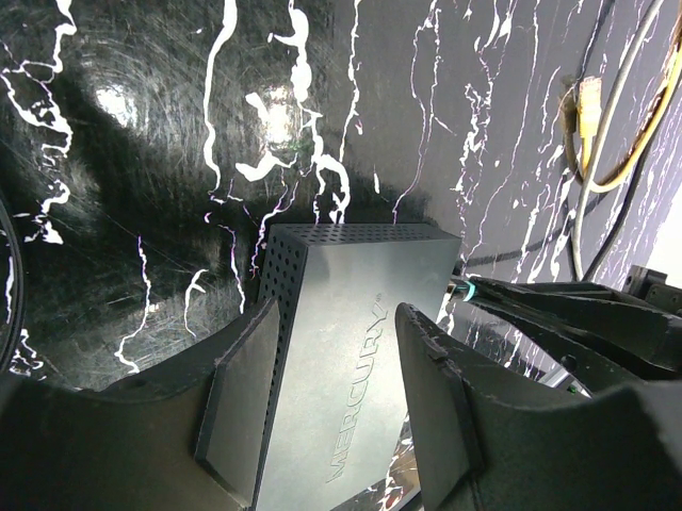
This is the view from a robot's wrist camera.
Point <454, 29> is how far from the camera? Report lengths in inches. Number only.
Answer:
7.3
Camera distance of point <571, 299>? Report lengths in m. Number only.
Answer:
0.218
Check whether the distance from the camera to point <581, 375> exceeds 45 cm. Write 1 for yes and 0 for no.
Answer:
0
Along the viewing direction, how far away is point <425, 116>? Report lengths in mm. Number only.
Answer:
195
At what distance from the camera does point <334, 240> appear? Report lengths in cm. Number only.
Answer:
15.8
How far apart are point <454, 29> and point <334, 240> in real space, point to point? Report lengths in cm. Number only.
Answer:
11.4
